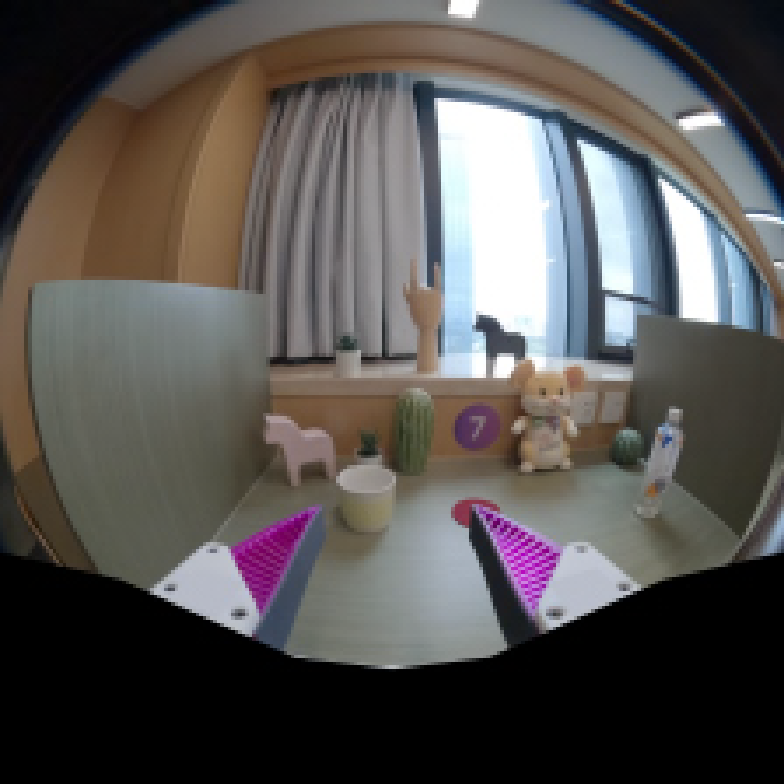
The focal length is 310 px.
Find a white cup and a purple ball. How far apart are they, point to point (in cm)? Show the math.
White cup: at (369, 498), depth: about 43.8 cm
Purple ball: at (477, 428), depth: about 72.3 cm
Gap in the image plane: about 25.1 cm
Depth gap = 72.3 - 43.8 = 28.5 cm
Total distance = sqrt(gap in the image plane^2 + depth gap^2) = sqrt(25.1^2 + 28.5^2) = 38.0 cm
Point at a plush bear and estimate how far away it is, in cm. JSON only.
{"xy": [551, 421], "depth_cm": 62.2}
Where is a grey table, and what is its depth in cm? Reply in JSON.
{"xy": [404, 596], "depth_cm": 33.0}
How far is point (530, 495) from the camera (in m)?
0.55
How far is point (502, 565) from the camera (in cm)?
9.3
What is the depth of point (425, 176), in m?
1.03
